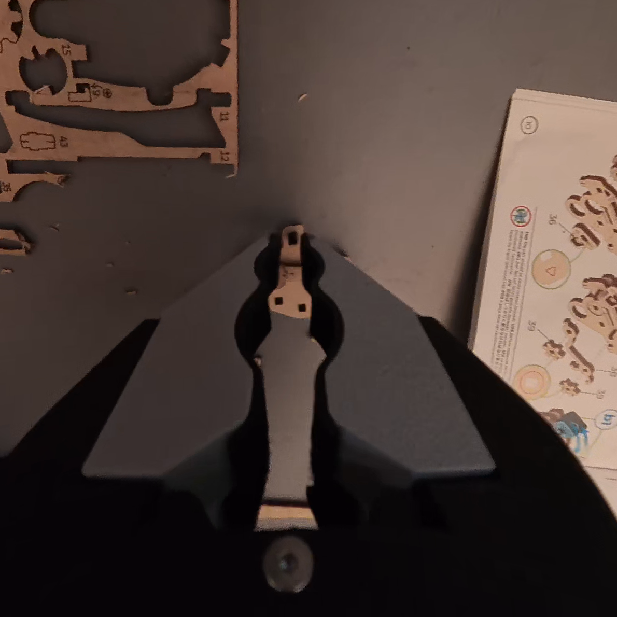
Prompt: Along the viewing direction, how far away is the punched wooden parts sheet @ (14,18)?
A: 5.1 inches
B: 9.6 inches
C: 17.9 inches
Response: A

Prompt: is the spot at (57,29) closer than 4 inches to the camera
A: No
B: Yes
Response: A

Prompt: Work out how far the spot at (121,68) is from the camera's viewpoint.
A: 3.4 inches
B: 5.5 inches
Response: B

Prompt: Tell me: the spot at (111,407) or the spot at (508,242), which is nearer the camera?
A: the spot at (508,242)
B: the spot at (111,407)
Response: B

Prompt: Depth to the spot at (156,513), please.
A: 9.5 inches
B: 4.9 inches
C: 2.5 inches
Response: C

